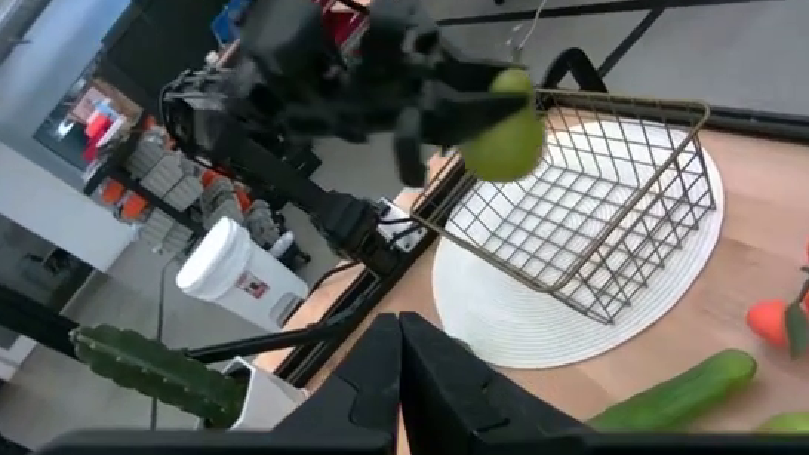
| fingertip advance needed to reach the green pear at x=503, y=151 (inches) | 12.5 |
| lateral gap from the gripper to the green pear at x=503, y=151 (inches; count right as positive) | 4.8 |
